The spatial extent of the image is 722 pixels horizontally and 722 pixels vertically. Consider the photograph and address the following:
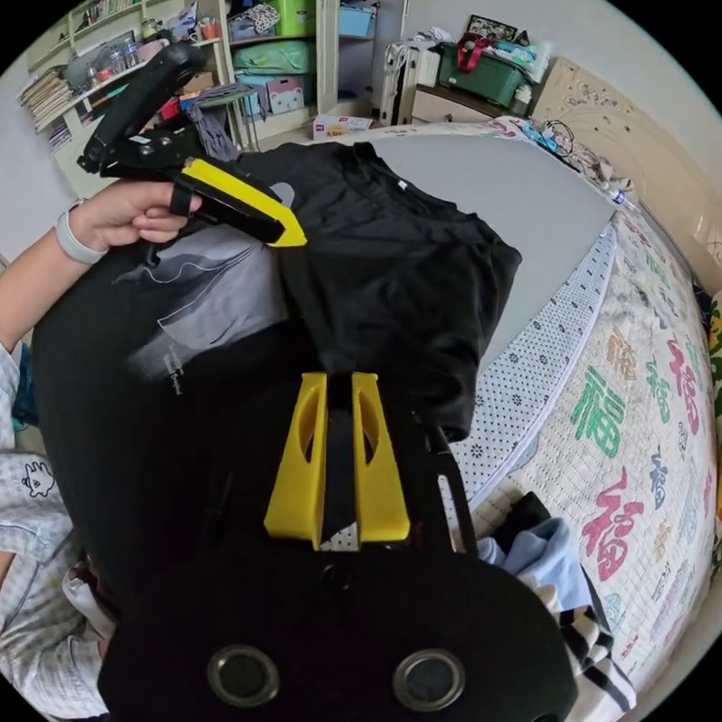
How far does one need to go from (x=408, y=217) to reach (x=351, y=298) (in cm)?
16.5

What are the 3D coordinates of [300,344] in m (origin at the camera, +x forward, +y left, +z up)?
(0.226, 0.054, 0.015)

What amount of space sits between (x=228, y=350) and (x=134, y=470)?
0.15 metres

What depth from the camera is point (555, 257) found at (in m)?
0.34

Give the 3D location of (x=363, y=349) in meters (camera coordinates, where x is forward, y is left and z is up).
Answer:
(0.222, -0.002, 0.010)

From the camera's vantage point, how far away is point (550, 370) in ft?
0.81

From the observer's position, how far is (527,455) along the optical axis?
21.2cm

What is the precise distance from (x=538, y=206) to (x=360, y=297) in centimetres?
49.8

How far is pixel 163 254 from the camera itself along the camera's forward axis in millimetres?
262

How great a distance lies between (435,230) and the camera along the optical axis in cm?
30.2

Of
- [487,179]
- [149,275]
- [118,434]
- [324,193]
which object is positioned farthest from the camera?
[487,179]

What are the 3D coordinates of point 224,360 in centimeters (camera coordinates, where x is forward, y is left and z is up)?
(21.4, 12.3, 0.2)

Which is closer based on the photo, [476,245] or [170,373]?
[170,373]

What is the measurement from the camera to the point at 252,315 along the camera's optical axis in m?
0.24

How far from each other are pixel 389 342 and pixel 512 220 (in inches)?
13.90

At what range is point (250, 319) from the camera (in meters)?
0.23

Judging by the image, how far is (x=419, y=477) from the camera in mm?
69

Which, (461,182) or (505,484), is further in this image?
(461,182)

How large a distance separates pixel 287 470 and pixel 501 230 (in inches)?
17.06

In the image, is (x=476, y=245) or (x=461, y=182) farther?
(x=461, y=182)

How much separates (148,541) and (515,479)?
13.42 inches

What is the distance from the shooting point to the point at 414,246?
282 millimetres

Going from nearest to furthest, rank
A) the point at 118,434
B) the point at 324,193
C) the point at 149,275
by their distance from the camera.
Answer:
the point at 118,434, the point at 149,275, the point at 324,193
